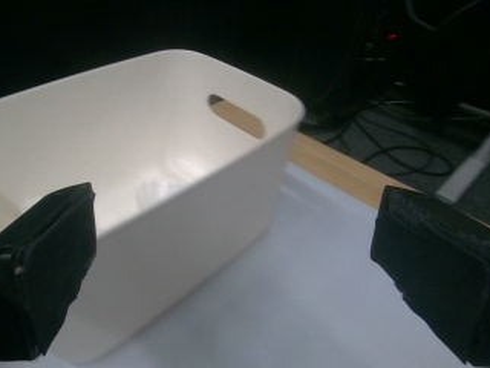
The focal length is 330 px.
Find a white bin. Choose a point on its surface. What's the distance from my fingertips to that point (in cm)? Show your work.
Where the fingertips would meet: at (226, 203), depth ≈ 11.2 cm
White bin: at (118, 128), depth ≈ 36.8 cm
Forward = object depth - fingertip depth = 36.8 - 11.2 = 25.6 cm
Right of the fingertips ≈ -9.9 cm
Down from the fingertips ≈ -6.8 cm
Distance = √(forward² + right² + down²) = √(25.6² + (-9.9)² + (-6.8)²) = 28.3 cm
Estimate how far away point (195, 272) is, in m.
0.278
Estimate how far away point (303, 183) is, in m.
0.421
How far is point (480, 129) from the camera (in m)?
1.614
